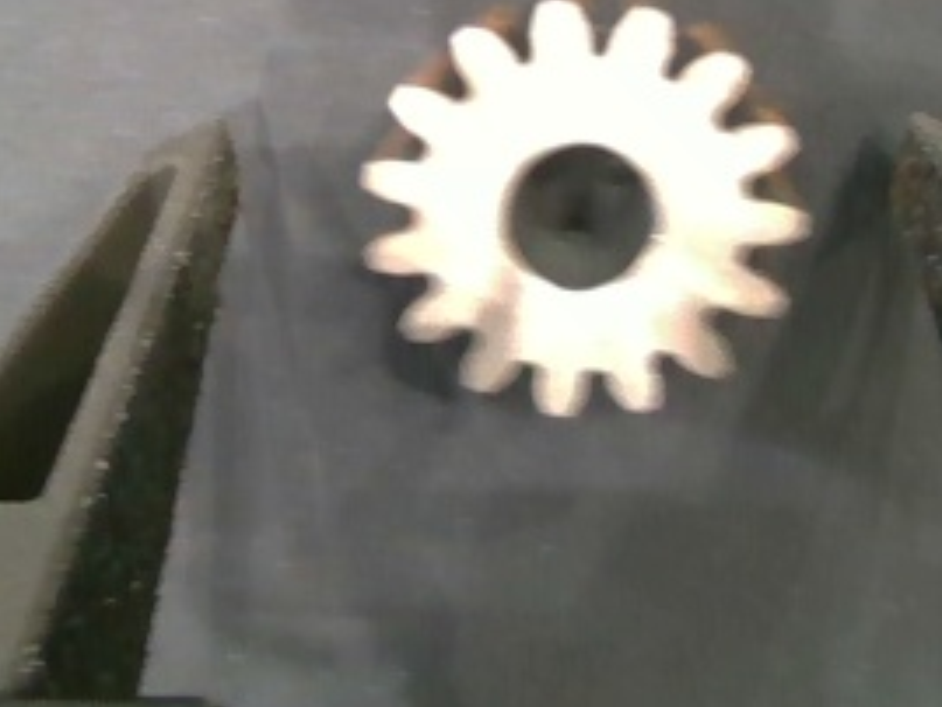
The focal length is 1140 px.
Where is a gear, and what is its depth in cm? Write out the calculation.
Pixel: (572, 103)
Edge pixels: (575, 0), (592, 371)
Size in pixels = √((592 − 575)² + (371 − 0)²) = 371 px
Actual size ≈ 3.7 cm
Depth = focal length × actual size ÷ size in pixels = 1140 × 3.7 ÷ 371 = 11.4 cm
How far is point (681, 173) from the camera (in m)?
0.110
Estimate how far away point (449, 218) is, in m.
0.113
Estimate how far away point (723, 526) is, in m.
0.141
